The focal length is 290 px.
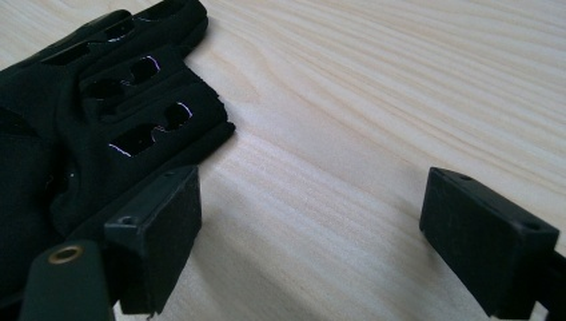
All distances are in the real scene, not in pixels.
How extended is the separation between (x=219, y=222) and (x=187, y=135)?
37mm

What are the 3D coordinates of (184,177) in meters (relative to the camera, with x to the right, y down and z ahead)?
(-0.027, 0.005, 0.080)

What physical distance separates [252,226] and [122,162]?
0.05 m

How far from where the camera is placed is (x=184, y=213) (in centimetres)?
7.7

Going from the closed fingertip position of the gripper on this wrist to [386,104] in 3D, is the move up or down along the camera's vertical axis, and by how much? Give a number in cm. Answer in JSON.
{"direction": "up", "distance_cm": 3.2}

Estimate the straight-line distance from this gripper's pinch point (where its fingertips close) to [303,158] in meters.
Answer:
0.009

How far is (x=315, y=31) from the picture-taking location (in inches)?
6.09

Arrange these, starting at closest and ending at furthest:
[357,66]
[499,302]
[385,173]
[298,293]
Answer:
[499,302] → [298,293] → [385,173] → [357,66]

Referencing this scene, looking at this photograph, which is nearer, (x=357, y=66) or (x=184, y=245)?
(x=184, y=245)

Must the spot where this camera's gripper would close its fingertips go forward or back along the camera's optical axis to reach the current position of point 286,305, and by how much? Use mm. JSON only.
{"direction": "back", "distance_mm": 20}

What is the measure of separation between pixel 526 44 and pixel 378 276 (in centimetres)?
14.6

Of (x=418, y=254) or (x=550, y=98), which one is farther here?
(x=550, y=98)

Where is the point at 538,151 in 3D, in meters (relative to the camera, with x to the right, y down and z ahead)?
(0.106, -0.003, 0.119)

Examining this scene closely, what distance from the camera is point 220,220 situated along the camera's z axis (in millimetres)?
106

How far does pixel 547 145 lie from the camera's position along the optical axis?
121 mm

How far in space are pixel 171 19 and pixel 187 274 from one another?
0.378 ft

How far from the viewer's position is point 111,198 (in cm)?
10.1

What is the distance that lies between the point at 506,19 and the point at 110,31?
0.20m

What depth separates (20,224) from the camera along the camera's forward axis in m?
0.10

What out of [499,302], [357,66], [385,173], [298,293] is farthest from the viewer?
[357,66]

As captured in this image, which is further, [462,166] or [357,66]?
[357,66]

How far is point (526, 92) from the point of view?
134mm

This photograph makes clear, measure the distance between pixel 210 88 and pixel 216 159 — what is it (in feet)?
0.11

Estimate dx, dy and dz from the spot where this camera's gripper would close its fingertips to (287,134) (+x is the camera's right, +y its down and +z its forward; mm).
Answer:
(-7, -17, 11)

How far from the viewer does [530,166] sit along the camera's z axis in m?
0.12

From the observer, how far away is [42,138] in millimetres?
107

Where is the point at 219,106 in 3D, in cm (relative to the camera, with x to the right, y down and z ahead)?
(-2.7, -2.3, 12.4)
